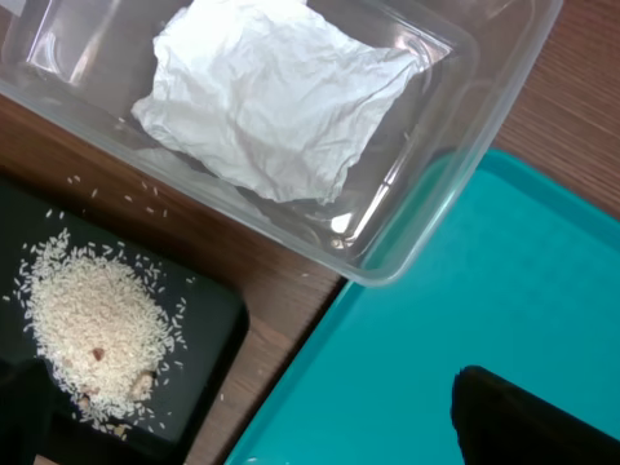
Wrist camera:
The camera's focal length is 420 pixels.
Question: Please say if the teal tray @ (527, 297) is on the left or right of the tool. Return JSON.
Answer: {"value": "right"}

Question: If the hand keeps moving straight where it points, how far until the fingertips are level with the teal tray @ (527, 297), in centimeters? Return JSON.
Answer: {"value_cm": 19.6}

